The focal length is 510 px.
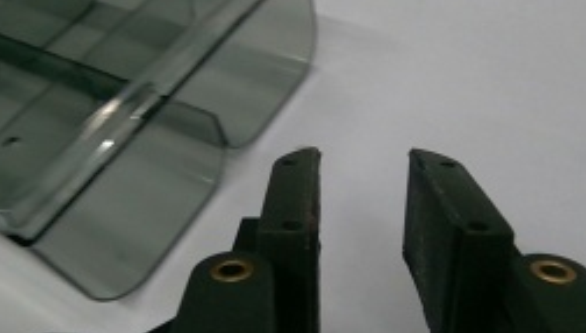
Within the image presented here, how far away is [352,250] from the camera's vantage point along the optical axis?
14.8 cm

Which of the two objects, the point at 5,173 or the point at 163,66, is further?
the point at 5,173

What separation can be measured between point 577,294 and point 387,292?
0.079m

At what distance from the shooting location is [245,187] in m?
0.168

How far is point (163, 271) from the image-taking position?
0.154 meters

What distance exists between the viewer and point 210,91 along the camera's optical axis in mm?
145

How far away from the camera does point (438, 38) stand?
0.648 feet

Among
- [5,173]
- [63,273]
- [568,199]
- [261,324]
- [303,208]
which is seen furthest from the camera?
[5,173]

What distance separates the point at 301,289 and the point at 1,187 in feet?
0.490

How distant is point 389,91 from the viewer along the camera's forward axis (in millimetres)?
184

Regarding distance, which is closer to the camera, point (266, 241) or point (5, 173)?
point (266, 241)

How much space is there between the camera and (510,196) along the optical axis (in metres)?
0.150

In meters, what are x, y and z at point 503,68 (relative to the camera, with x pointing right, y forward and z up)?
(0.078, 0.182, 0.036)

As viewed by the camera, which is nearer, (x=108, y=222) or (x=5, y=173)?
(x=108, y=222)

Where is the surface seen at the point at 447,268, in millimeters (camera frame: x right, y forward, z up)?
(23, 75, -15)

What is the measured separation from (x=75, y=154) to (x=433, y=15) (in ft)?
0.496

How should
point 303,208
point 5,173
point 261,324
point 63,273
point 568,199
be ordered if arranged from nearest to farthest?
point 261,324 → point 303,208 → point 63,273 → point 568,199 → point 5,173

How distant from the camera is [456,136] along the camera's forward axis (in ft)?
0.548

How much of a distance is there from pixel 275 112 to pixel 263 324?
0.432 feet

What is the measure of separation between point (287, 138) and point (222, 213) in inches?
1.40

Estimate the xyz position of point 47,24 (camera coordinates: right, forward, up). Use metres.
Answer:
(-0.108, 0.229, 0.062)

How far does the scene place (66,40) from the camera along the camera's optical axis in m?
0.233

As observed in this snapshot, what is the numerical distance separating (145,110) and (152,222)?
33 millimetres
